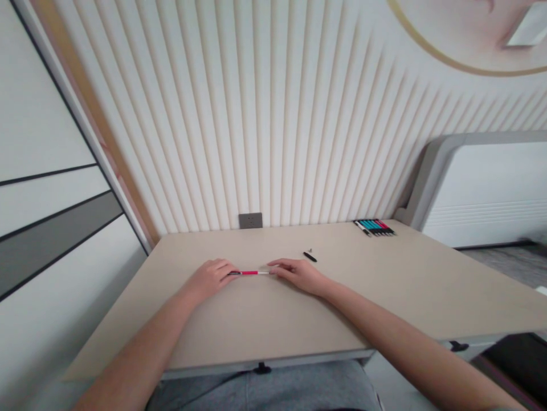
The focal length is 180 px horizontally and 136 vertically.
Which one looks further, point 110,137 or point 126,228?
point 126,228

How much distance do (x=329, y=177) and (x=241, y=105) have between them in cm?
40.6

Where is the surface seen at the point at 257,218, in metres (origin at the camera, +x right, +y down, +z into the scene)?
(-0.062, 0.063, 0.684)

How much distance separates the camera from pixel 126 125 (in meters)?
0.422

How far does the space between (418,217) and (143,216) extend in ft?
3.351

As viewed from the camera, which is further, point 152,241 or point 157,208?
point 152,241

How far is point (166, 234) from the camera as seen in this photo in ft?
2.151

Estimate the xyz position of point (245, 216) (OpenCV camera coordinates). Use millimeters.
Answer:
(-107, 57, 672)

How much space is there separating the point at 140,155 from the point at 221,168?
0.236 meters

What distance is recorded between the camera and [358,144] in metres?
0.607

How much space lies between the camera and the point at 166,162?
502mm

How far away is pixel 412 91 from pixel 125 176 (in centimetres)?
88.9

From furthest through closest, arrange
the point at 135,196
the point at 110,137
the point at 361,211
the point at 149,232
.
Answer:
1. the point at 361,211
2. the point at 149,232
3. the point at 135,196
4. the point at 110,137

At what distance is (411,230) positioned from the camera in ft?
2.500

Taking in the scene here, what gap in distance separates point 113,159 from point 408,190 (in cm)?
101.1

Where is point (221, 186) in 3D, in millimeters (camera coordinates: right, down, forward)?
(-175, -83, 585)

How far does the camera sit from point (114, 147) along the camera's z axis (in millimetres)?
447

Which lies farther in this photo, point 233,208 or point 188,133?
point 233,208

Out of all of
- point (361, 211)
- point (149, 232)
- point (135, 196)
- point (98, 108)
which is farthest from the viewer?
point (361, 211)

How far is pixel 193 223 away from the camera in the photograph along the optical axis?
0.649 meters

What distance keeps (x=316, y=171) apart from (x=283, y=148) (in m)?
0.157

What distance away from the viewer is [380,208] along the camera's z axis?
31.67 inches

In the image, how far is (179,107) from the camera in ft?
1.405
